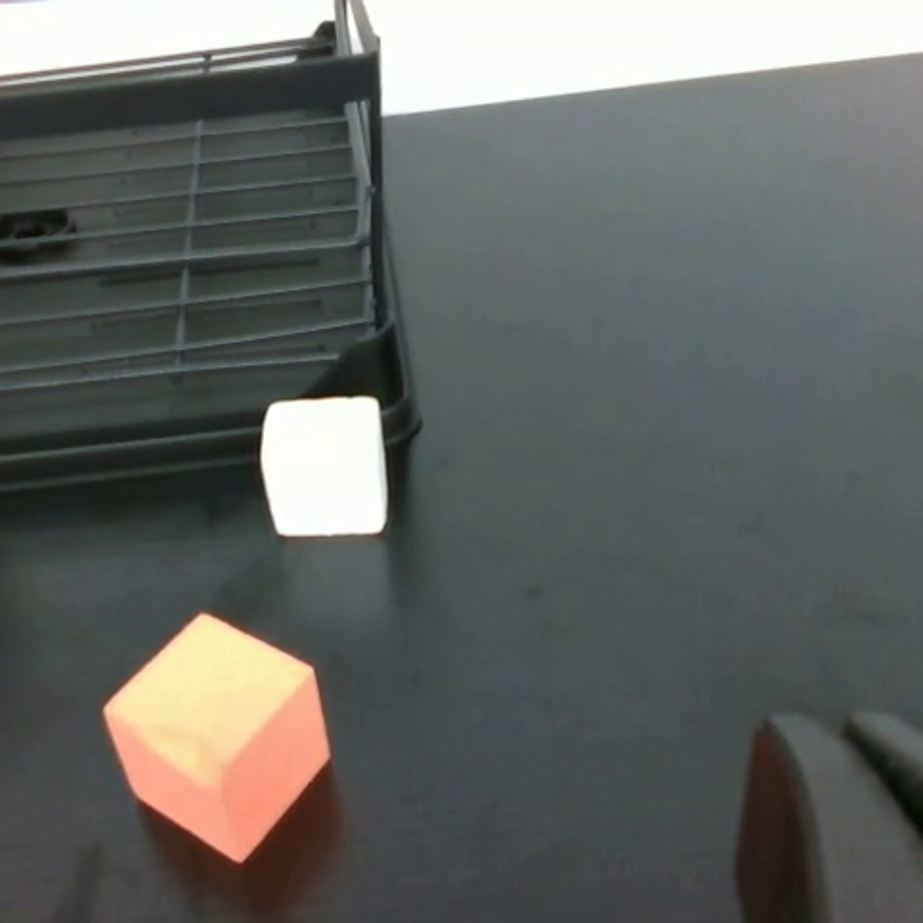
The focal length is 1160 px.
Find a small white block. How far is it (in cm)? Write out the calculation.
Pixel: (322, 450)
Edge pixels: (320, 401), (328, 535)
Size in pixels = sqrt((328 - 320)^2 + (535 - 401)^2) = 134 px
Actual size: about 4.4 cm
Distance = focal length * actual size / size in pixels = 1160 * 4.4 / 134 = 38.1 cm
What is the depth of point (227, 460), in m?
0.407
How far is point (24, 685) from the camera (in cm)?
33.7
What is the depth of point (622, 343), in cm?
44.9
